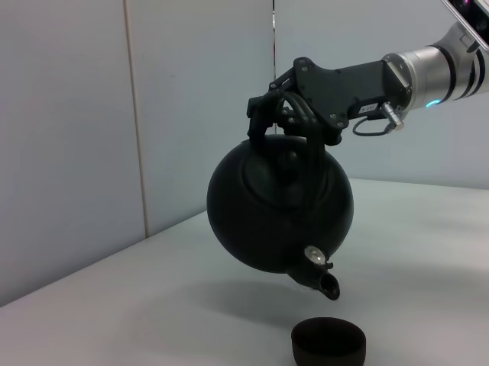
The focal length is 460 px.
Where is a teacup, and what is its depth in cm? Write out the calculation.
Pixel: (328, 340)
Edge pixels: (292, 341), (365, 341)
Size in pixels = 365 - 292 = 73 px
Real size ≈ 4.7 cm
Distance from the camera = focal length × real size / size in pixels = 460 × 4.7 / 73 = 29.6 cm
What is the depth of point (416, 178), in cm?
85.5
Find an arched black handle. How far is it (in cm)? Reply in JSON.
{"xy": [269, 113], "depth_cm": 35.8}
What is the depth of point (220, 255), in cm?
55.2
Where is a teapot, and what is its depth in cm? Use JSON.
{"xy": [280, 210], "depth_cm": 34.4}
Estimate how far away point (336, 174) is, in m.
0.360
